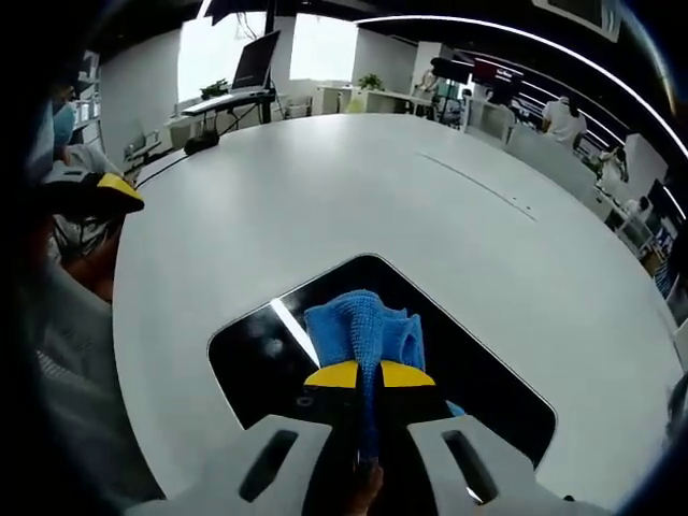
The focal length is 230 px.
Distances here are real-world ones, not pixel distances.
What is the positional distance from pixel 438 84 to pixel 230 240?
4.121m

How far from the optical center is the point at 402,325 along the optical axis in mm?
121

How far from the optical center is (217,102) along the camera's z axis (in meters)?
0.478

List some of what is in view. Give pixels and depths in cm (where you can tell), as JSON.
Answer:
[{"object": "mirror", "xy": [258, 355]}, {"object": "blue cleaning cloth", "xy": [363, 331], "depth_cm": 11.2}]

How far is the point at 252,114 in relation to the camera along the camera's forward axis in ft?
5.122

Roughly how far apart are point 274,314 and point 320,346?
46 mm

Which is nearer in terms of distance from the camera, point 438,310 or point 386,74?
point 438,310

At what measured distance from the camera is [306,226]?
0.223 m

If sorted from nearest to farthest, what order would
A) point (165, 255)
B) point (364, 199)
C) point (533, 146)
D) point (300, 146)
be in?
point (165, 255), point (364, 199), point (300, 146), point (533, 146)

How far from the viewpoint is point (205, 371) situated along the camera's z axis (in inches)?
4.40

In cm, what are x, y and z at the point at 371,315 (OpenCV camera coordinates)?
(0.8, 2.8, 11.7)

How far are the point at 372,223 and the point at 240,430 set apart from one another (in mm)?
218

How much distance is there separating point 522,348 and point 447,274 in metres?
0.098

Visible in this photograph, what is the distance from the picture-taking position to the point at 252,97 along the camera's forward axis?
1.723ft

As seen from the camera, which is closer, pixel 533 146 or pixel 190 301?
pixel 190 301

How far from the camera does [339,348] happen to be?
118mm

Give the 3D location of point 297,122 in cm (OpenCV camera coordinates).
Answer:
(-19.0, -45.3, 61.9)

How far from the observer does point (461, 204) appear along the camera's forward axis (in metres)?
0.296
